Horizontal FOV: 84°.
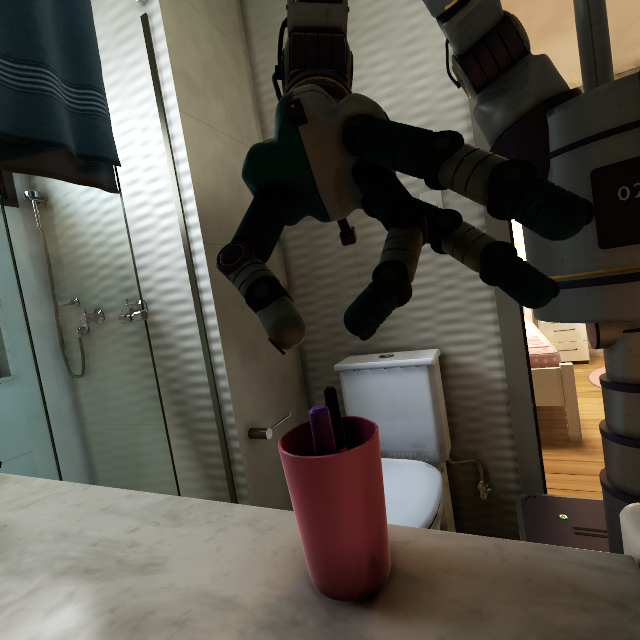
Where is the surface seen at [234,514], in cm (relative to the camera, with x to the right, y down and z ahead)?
(-8.4, 19.2, 35.1)

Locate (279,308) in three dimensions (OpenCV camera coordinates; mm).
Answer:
(-30, -9, 268)

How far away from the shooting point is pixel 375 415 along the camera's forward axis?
4.298 feet

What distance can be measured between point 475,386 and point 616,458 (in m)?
0.55

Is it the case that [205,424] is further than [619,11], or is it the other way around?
[619,11]

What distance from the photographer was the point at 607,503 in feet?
2.62

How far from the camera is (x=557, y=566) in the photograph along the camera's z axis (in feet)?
0.76

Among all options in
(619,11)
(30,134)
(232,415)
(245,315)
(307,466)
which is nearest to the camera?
(307,466)

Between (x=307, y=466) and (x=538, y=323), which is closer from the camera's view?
(x=307, y=466)

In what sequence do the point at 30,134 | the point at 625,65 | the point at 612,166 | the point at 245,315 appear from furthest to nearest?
1. the point at 625,65
2. the point at 245,315
3. the point at 30,134
4. the point at 612,166

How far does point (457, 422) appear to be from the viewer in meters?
1.35

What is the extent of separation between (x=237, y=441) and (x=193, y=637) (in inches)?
39.68

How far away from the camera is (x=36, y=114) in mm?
779

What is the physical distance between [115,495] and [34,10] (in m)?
1.05

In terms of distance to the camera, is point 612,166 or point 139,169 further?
point 139,169

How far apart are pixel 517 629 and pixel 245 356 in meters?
1.14

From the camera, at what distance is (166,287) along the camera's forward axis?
124.0 centimetres

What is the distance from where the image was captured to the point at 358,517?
0.23 metres

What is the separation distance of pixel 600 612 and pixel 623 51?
4.26 meters

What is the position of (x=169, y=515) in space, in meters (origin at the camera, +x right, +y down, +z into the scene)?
(-0.156, 0.203, 0.369)

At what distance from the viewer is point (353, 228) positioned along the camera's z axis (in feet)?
1.45

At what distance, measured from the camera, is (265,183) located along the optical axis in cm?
33.6

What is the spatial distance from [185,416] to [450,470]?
1.03m
